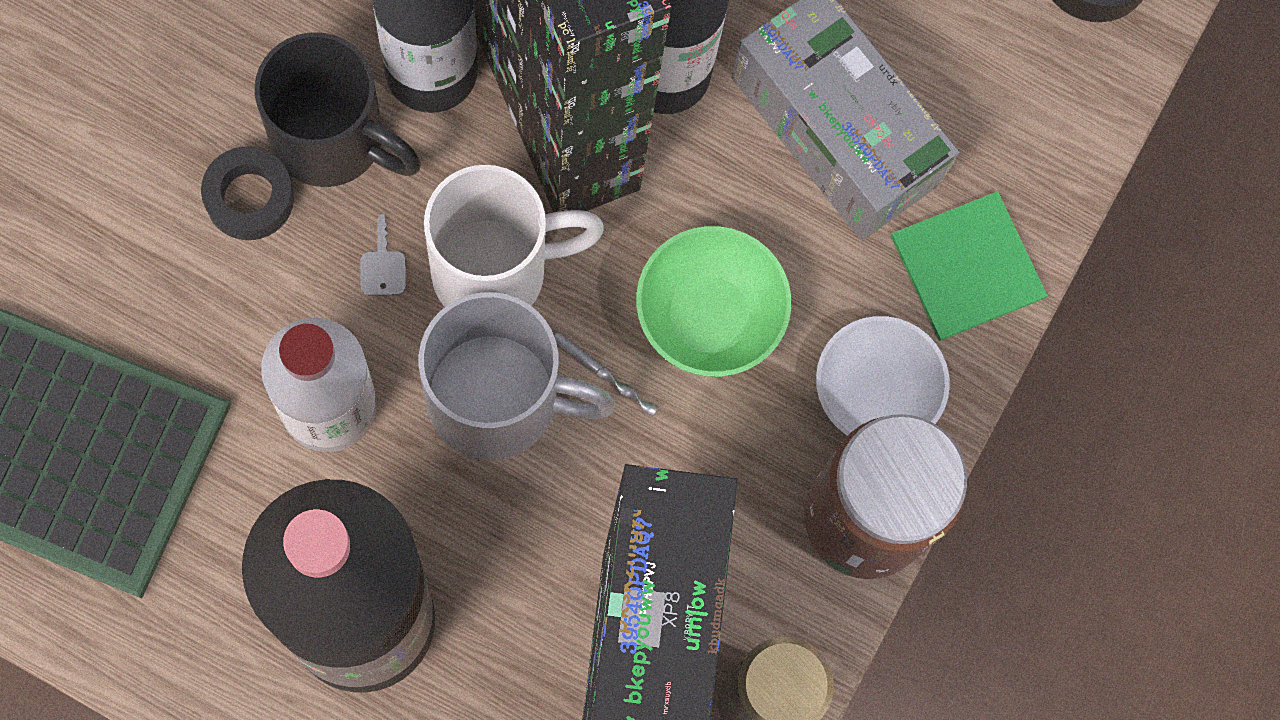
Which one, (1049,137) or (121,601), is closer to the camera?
(121,601)

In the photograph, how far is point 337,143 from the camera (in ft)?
4.329

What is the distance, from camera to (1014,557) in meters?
2.033

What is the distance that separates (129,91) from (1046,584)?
1017mm

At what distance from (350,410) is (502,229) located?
0.179 metres

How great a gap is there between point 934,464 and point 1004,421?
0.856 m

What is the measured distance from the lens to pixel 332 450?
1.348 meters

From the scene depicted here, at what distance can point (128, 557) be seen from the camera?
1.314 metres

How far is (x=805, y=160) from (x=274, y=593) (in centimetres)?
49.4

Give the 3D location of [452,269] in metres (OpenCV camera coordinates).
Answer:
(-0.109, -0.053, 1.274)

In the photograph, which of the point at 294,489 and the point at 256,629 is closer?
the point at 294,489

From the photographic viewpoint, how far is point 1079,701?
2.005 meters

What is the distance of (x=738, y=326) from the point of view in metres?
1.380

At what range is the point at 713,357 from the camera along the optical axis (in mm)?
1372

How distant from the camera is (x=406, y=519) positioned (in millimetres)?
1345

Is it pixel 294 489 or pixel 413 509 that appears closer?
pixel 294 489

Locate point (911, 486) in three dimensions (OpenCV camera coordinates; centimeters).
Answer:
(15.2, 7.1, 122.2)

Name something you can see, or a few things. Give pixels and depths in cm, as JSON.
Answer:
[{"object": "bottle", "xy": [340, 584], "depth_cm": 105.4}, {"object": "key", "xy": [383, 267], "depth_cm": 137.8}]
